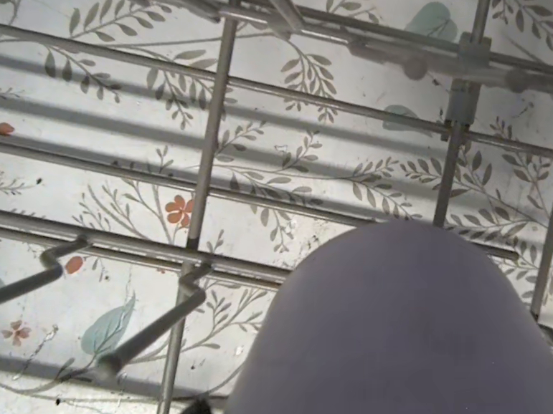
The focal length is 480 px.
Which one is closer up, the spot at pixel [536, 0] or the spot at pixel [1, 165]?

The spot at pixel [536, 0].

Tell me the distance from the viewpoint to the spot at pixel [189, 21]. Answer in cm.

22.0 centimetres.

Tell me the distance from the viewpoint to the spot at pixel [518, 181]. Answer in cm.

19.9 centimetres.

dist the spot at pixel [262, 301] to the spot at pixel [189, 21]? Answer in cm.

11.9 centimetres.

Could you tell me how far apart the spot at pixel [358, 183] and the spot at pixel [518, 181] really are? Answer in cm.

7.4 centimetres.

How far is the spot at pixel [278, 59] from where the picture was taken? Answer in cm.

21.4 centimetres.

